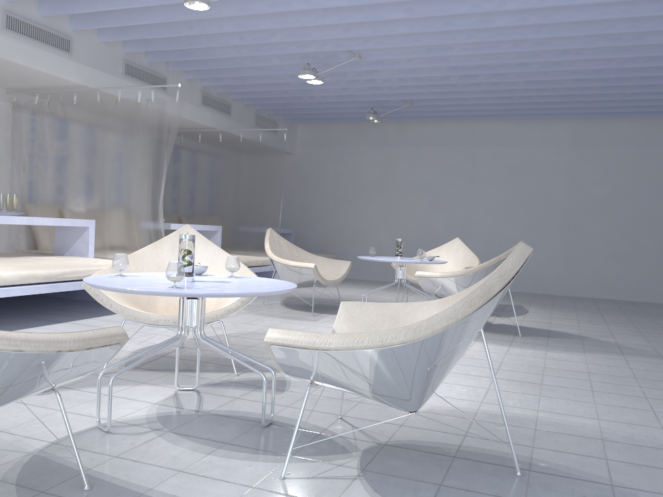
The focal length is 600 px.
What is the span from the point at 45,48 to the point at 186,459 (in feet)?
14.8

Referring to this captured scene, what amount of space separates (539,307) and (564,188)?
8.27 feet

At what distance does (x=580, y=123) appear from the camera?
8.56 meters

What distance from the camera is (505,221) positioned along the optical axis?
8.94m

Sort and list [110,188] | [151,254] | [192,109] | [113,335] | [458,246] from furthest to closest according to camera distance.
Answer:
[192,109] > [458,246] > [110,188] > [151,254] > [113,335]

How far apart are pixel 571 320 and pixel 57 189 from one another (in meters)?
5.12

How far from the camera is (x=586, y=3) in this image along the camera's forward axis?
4.26 metres

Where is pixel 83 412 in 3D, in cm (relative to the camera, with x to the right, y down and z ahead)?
(-97, 65, 238)

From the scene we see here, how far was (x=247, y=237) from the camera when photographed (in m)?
7.59

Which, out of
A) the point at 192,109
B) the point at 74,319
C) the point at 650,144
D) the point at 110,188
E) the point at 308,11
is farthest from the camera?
the point at 650,144

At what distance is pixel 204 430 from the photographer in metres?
2.25

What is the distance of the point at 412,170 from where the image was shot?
30.9 ft

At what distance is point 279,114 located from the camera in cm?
935

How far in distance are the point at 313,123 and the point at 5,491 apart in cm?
880

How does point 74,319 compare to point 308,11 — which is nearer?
point 74,319

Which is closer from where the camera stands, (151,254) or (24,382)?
(24,382)

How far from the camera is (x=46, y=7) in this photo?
16.7ft

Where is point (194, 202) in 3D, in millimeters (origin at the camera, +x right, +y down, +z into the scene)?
(-1768, -600, 7827)

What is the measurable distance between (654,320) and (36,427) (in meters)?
5.97

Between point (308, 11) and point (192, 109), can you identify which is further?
point (192, 109)

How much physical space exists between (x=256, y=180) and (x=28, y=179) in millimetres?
2595

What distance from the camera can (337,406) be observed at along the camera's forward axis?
8.64 feet

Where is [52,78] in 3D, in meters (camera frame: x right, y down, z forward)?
(-2.50, -1.53, 5.42)
